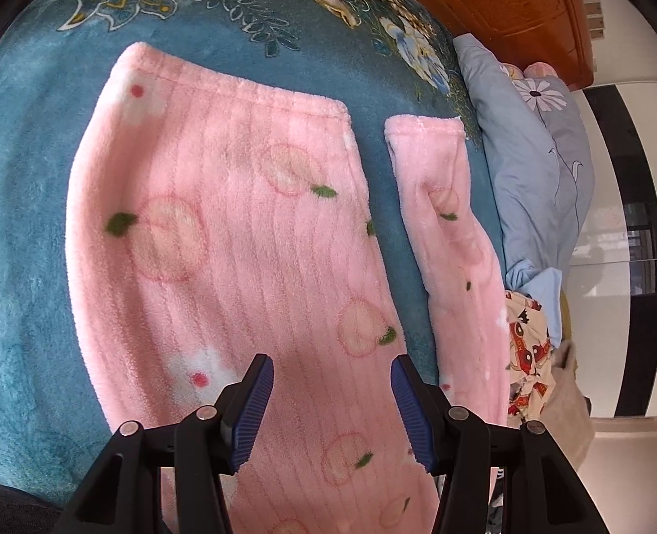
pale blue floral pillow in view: yep
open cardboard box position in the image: open cardboard box not found
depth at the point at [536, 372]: 368 mm
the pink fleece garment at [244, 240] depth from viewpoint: 132 mm
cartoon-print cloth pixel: [526, 353]
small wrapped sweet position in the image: no small wrapped sweet in this image
